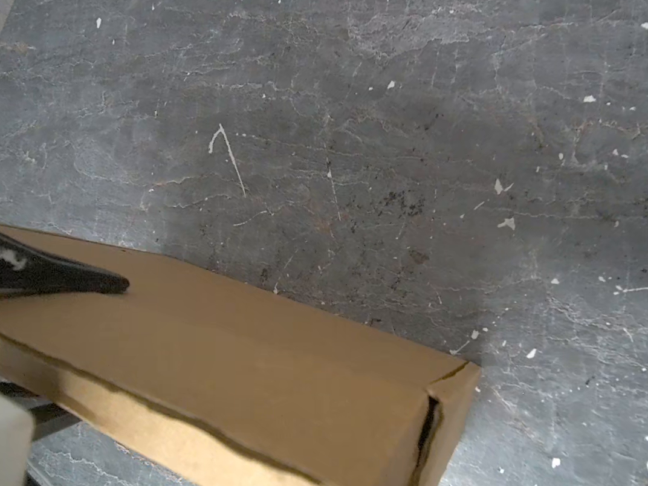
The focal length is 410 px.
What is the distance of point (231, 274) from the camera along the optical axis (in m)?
0.346

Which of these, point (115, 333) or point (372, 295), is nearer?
point (115, 333)

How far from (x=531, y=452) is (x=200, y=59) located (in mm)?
401

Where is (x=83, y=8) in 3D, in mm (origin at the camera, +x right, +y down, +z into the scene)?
(-243, -226, 488)

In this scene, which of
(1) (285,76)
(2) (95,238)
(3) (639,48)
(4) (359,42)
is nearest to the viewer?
(3) (639,48)

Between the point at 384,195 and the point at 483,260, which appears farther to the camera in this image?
the point at 384,195

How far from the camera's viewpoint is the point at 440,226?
277 mm

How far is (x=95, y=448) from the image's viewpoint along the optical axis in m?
0.376

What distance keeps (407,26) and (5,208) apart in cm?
44.4

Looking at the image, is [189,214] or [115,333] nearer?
[115,333]

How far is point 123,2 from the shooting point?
1.515 ft

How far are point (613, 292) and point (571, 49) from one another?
153mm

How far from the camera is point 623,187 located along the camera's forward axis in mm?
230

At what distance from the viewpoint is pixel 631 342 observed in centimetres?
21.3

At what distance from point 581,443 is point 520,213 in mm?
138

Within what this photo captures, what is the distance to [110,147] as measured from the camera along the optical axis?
0.434 meters

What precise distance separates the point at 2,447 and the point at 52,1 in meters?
0.563

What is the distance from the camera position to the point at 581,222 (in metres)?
0.237

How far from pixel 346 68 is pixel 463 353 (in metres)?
0.224

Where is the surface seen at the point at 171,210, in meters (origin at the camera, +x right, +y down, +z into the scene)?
(-0.130, -0.025, 0.386)

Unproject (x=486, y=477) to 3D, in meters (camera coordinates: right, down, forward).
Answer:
(0.103, 0.139, 0.233)

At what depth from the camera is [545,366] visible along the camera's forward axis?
231 mm

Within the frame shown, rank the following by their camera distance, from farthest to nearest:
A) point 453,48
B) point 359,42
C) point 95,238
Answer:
point 95,238
point 359,42
point 453,48
